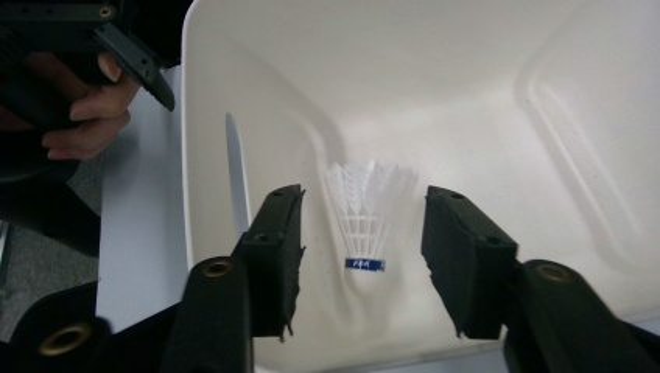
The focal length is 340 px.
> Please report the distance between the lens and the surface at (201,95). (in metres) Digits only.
0.151
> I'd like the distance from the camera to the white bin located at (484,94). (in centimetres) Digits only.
27.5
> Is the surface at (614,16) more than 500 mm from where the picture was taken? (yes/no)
No.
